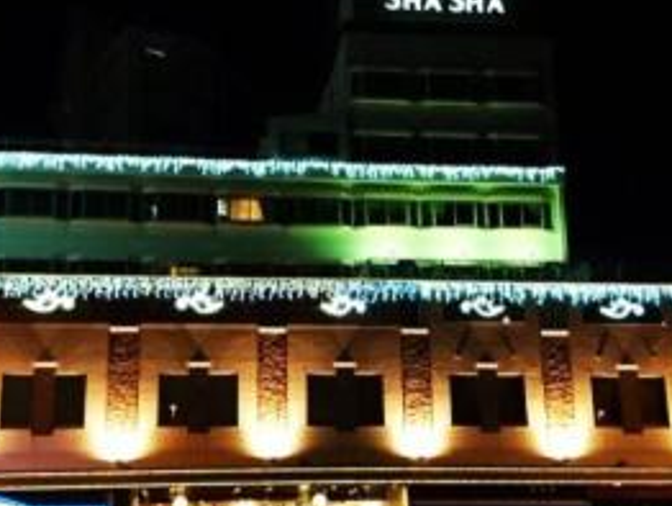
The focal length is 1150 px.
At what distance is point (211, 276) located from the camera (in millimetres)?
39026

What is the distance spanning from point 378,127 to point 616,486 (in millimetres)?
20215

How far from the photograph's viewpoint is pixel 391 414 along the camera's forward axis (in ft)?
126

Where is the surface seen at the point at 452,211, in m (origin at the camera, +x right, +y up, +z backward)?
(5.05, 1.80, -50.54)

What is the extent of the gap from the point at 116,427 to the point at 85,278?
4.93m

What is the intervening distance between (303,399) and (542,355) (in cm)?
824

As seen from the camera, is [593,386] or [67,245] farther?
[67,245]

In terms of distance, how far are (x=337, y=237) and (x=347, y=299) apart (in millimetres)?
10734

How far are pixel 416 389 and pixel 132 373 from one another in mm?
9400

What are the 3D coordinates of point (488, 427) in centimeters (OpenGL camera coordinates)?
(499, -573, -3856)

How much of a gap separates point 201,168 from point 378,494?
16355mm

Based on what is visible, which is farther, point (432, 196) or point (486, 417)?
point (432, 196)

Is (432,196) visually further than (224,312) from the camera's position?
Yes

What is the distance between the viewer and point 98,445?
119 feet

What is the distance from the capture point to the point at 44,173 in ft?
153

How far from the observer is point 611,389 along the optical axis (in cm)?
3971

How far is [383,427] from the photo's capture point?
3814cm

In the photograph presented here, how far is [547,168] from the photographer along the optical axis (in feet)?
168

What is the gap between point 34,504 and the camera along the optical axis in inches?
1426

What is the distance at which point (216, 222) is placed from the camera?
158 feet

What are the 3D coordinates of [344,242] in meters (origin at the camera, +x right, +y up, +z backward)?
(0.36, 0.45, -49.17)
